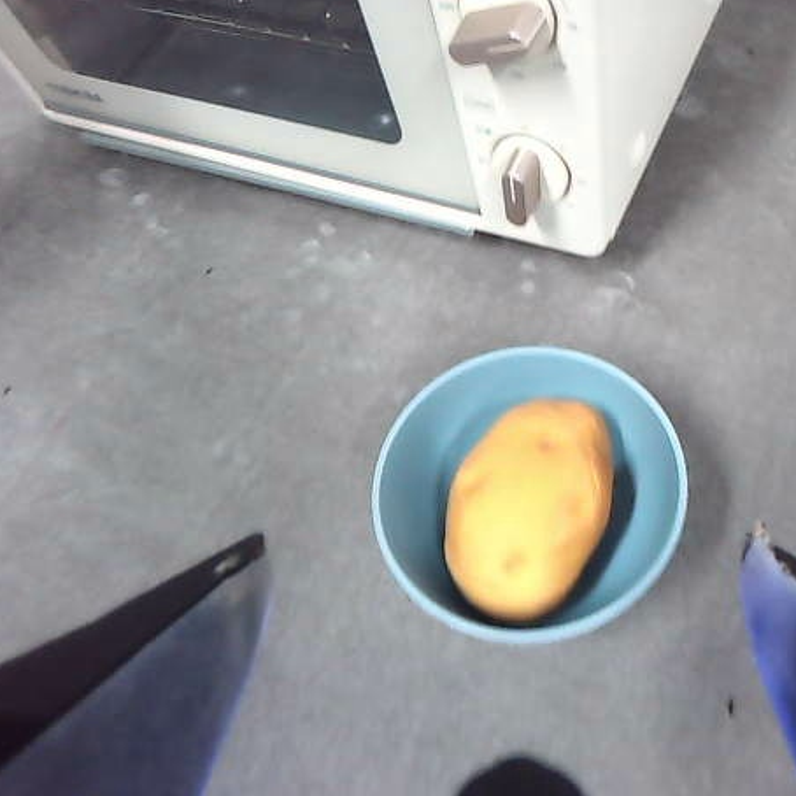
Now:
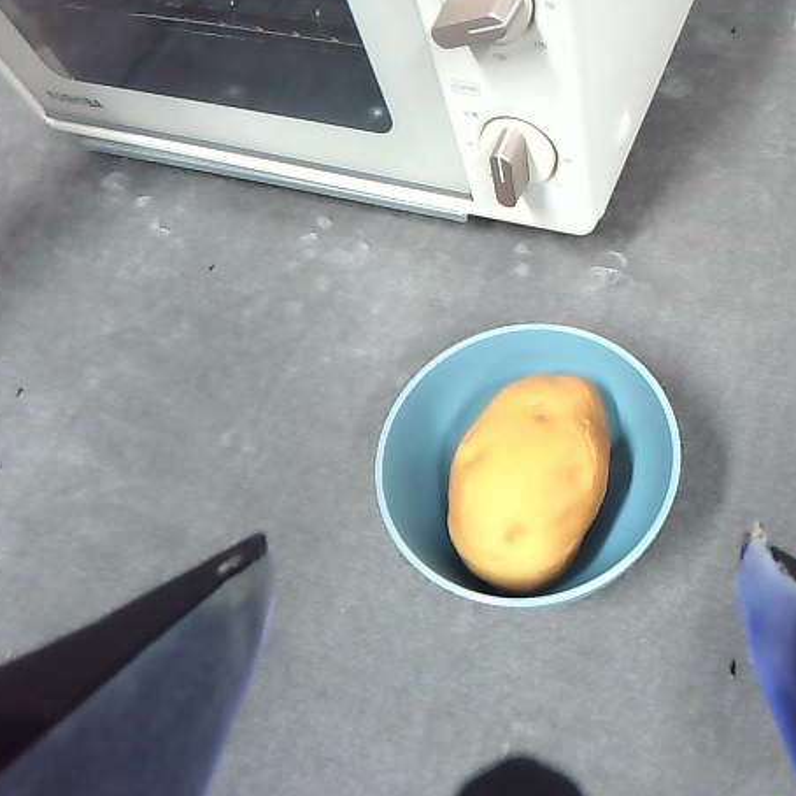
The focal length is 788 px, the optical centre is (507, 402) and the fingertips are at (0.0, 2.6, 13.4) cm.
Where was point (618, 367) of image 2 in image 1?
[623, 394]
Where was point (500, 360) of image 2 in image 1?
[503, 382]
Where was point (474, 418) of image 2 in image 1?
[475, 441]
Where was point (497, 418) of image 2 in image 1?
[499, 443]
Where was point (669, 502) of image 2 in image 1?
[672, 536]
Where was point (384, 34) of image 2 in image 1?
[398, 45]
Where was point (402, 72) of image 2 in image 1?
[415, 85]
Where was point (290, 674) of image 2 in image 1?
[275, 694]
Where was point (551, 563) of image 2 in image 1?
[549, 594]
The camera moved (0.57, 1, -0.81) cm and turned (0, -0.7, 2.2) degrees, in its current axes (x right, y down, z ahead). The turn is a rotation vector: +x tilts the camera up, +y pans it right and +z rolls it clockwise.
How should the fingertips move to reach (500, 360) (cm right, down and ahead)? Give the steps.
Match in image 1: (503, 382)
Lens distortion: small
Corrected for the turn = (503, 382) rotated by (0, 0.7, -2.2) degrees = (512, 382)
Shift in y = 382 − 360 = 22 px
Pixels from centre = 382 − 402 = -20 px
Depth = (focal length × move down − pixels from centre × move ahead) ÷ shift = (788 × 1 − (-20) × (-0.81)) ÷ 22 = (788 − 16.2) ÷ 22 = 771.8 ÷ 22 = 35.1 cm
Right of the camera = (x − centre x) × depth ÷ focal length = (500 − 507) × 35.1 ÷ 788 = -0.3 cm
Down from the camera = (y − centre y) × depth ÷ focal length = (360 − 402) × 35.1 ÷ 788 = -1.9 cm
From the fingertips = (right, down, depth) − fingertips = (-0.3, -1.9, 35.1) − (0.0, 2.6, 13.4) = (-0.3, -4.5, 21.7) cm
Between the fingers? no
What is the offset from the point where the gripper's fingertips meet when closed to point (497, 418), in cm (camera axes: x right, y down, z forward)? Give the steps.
Match in image 1: (499, 443)
Lens distortion: small
Corrected for the turn = (499, 443) rotated by (0, 0.7, -2.2) degrees = (510, 443)
Shift in y = 443 − 418 = 25 px
Pixels from centre = 443 − 402 = 41 px
Depth = (focal length × move down − pixels from centre × move ahead) ÷ shift = (788 × 1 − 41 × (-0.81)) ÷ 25 = (788 − (-33.21)) ÷ 25 = 821.21 ÷ 25 = 32.8 cm
Right of the camera = (x − centre x) × depth ÷ focal length = (497 − 507) × 32.8 ÷ 788 = -0.4 cm
Down from the camera = (y − centre y) × depth ÷ focal length = (418 − 402) × 32.8 ÷ 788 = 0.7 cm
From the fingertips = (right, down, depth) − fingertips = (-0.4, 0.7, 32.8) − (0.0, 2.6, 13.4) = (-0.4, -1.9, 19.4) cm
Between the fingers? no
